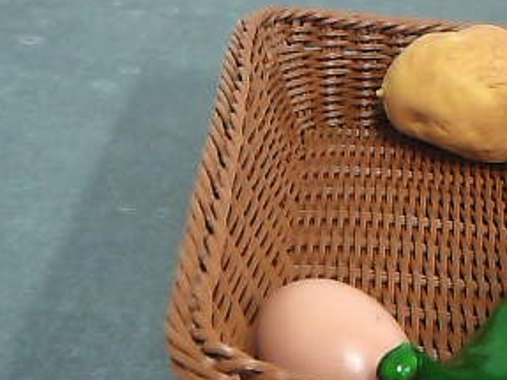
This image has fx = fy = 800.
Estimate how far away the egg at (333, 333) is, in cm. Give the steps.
True size ≈ 4.2 cm
Edges: (264, 305), (383, 353)
Size in pixels = √((383 − 264)² + (353 − 305)²) = 128 px
Depth = focal length × true size ÷ size in pixels = 800 × 4.2 ÷ 128 = 26.2 cm
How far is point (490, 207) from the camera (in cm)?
38.7
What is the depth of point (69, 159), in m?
0.404
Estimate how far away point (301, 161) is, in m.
0.406
